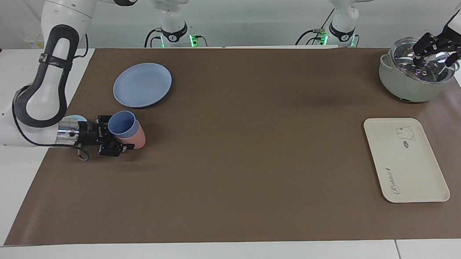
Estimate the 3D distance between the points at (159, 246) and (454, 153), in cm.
102.6
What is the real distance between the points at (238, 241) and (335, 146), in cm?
45.3
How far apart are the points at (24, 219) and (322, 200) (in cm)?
90.5
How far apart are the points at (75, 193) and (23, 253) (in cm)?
18.5
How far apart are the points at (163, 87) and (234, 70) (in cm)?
29.9
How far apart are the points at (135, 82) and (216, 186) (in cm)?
56.1
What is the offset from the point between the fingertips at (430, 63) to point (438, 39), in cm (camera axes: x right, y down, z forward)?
-3.6, -4.6, -8.7
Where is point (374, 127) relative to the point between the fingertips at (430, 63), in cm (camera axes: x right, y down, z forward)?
-4.8, 20.4, 25.8
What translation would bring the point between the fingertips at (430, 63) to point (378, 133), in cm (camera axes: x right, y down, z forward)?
-3.9, 22.2, 24.6
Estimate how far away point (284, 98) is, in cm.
108.6
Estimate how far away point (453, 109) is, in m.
1.071
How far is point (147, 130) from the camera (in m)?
0.985
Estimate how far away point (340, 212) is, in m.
0.840
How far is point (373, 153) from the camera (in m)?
0.944
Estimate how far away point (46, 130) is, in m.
0.726
